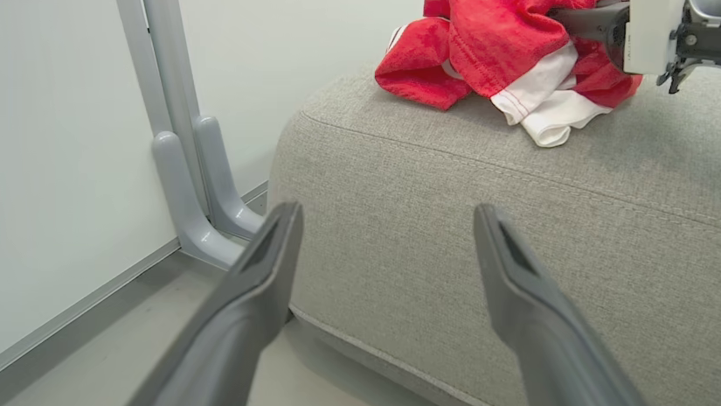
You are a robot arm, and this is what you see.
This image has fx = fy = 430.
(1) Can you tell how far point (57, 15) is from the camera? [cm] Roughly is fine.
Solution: 41 cm.
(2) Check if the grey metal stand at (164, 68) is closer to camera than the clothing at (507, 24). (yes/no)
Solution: No.
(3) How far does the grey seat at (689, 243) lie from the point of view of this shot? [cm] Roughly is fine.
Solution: 24 cm.
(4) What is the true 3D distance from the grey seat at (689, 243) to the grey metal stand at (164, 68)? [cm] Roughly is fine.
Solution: 56 cm.
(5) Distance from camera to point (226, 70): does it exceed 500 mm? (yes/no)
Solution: Yes.
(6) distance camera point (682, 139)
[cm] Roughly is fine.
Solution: 28 cm.
